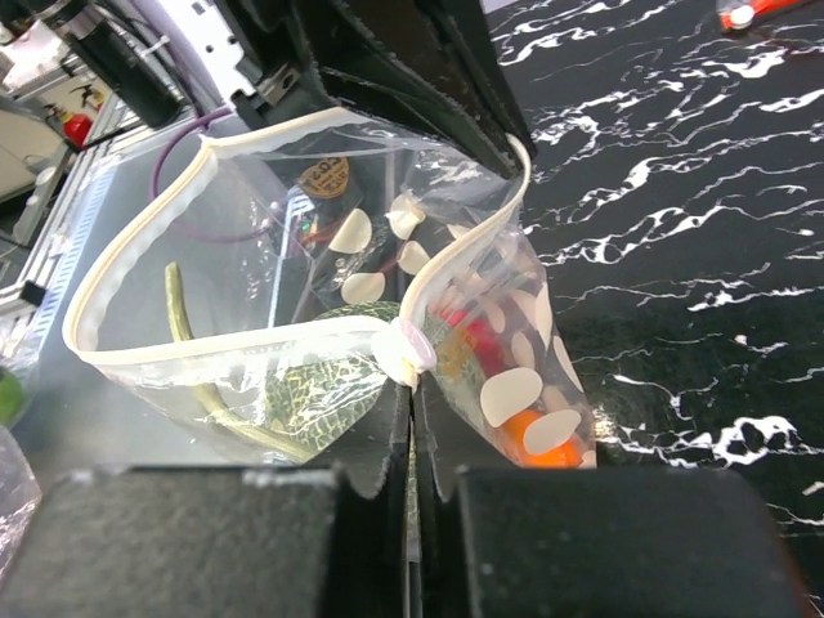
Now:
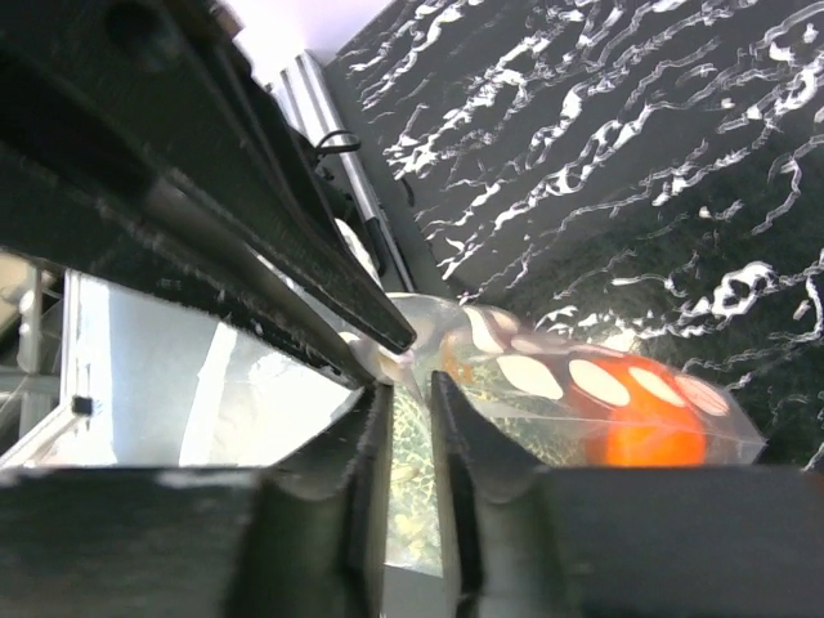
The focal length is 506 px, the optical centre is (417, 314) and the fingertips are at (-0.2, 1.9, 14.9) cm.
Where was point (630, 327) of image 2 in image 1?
[616, 432]
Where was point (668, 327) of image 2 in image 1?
[658, 449]
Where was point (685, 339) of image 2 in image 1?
[673, 469]
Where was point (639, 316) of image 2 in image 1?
[630, 423]
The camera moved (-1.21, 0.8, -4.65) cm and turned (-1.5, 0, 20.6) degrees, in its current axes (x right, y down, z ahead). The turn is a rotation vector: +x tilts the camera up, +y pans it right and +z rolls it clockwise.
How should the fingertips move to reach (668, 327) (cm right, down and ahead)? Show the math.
Same point in image 1: (658, 449)
Lens distortion: small
Without the rotation = (658, 449) rotated by (1.5, 0, -20.6) degrees = (687, 342)
Parallax in x = 687 - 668 = 19 px
Pixels from centre = 687 - 417 = 270 px
Depth = (focal length * move right - pixels from centre * move ahead) / parallax = (506 * (-1.21) - 270 * (-4.65)) / 19 = (-612.26 - (-1255.5)) / 19 = 643.24 / 19 = 33.9 cm
Right of the camera ≈ 17.0 cm
Down from the camera ≈ 0.9 cm
From the fingertips = (right, down, depth) - fingertips = (17.0, 0.9, 33.9) - (-0.2, 1.9, 14.9) = (17.2, -1.0, 19.0) cm
Between the fingers? no
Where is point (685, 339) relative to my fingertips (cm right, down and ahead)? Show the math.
Same point in image 1: (673, 469)
Lens distortion: small
Without the rotation = (673, 469) rotated by (1.5, 0, -20.6) degrees = (707, 356)
Parallax in x = 707 - 685 = 22 px
Pixels from centre = 707 - 417 = 290 px
Depth = (focal length * move right - pixels from centre * move ahead) / parallax = (506 * (-1.21) - 290 * (-4.65)) / 22 = (-612.26 - (-1348.5)) / 22 = 736.24 / 22 = 33.5 cm
Right of the camera ≈ 18.0 cm
Down from the camera ≈ 1.7 cm
From the fingertips = (right, down, depth) - fingertips = (18.0, 1.7, 33.5) - (-0.2, 1.9, 14.9) = (18.2, -0.2, 18.6) cm
Between the fingers? no
